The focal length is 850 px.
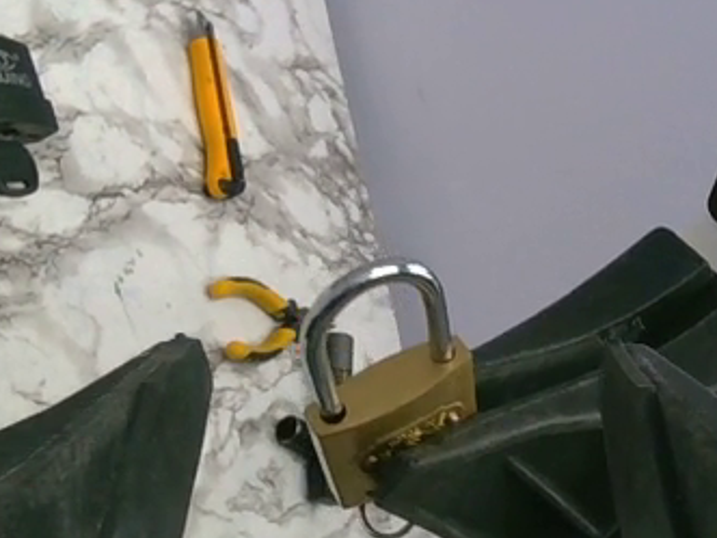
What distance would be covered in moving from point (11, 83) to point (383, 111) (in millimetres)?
521

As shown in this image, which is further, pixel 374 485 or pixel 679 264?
pixel 679 264

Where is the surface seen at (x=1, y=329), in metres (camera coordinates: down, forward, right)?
(0.028, 0.414, -0.167)

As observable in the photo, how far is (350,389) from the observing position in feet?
0.586

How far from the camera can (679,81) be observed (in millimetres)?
771

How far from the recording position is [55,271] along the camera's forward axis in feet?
1.494

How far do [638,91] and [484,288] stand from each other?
0.242 meters

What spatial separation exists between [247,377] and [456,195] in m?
0.356

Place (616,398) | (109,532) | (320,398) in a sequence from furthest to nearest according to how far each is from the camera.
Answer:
(320,398) → (616,398) → (109,532)

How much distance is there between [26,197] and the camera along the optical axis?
1.477 ft

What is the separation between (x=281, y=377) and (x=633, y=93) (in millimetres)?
434

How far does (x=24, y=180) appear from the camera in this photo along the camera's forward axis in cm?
42.5

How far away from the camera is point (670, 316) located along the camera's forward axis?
237mm

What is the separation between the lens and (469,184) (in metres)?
0.852

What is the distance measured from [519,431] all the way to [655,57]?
2.238ft

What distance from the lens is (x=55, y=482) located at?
0.305ft

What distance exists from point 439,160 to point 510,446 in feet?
2.272

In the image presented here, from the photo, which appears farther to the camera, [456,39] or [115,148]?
[456,39]

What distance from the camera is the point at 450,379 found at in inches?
7.07

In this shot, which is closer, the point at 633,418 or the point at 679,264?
the point at 633,418

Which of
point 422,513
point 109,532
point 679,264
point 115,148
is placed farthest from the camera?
point 115,148

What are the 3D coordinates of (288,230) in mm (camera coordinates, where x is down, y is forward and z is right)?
(-32, 697, -56)

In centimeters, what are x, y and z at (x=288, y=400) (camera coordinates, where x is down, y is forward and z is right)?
(9.5, 62.5, -5.0)
